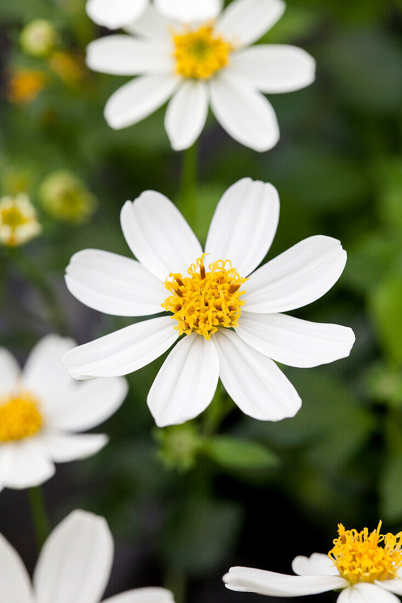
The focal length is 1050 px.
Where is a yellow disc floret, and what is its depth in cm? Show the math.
Location: (205, 297)
Edge pixels: (172, 317), (241, 277)
Apparent size = √((241 - 172)² + (317 - 277)²) = 80 px
Actual size ≈ 1.2 cm
Distance = focal length · actual size / apparent size = 1050 · 1.2 / 80 = 15.8 cm
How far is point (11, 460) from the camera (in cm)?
18.3
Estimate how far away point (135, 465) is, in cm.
22.3
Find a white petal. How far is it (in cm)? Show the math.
Location: (280, 583)
Edge pixels: (223, 579), (346, 584)
Apparent size = √((346 - 223)² + (584 - 579)²) = 123 px
Actual size ≈ 1.6 cm
Distance = focal length · actual size / apparent size = 1050 · 1.6 / 123 = 13.7 cm
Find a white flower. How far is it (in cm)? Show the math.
Location: (210, 306)
Edge pixels: (71, 291), (350, 330)
Apparent size = √((350 - 71)² + (330 - 291)²) = 282 px
Actual size ≈ 4.3 cm
Distance = focal length · actual size / apparent size = 1050 · 4.3 / 282 = 16.0 cm
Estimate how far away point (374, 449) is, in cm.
21.9
